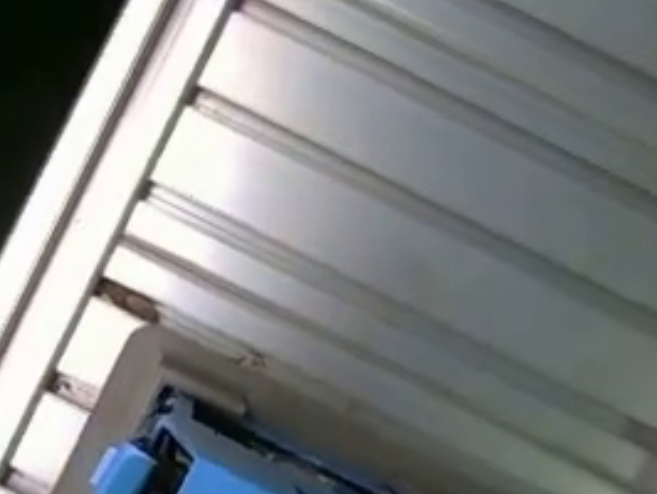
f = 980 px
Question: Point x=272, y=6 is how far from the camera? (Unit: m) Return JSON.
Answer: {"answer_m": 0.371}

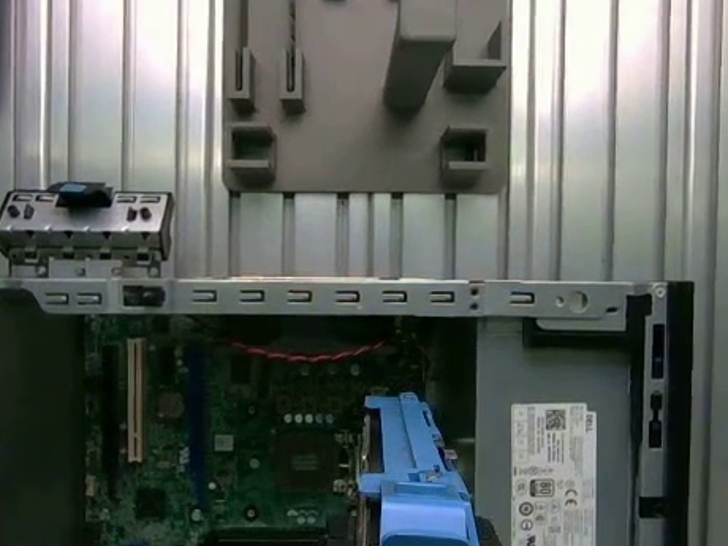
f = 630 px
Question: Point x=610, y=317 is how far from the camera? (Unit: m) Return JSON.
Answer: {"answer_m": 0.293}

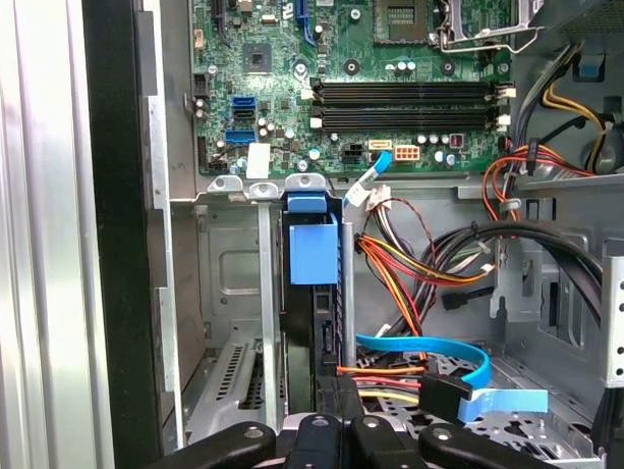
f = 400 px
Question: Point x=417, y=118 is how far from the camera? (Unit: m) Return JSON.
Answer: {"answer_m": 0.309}

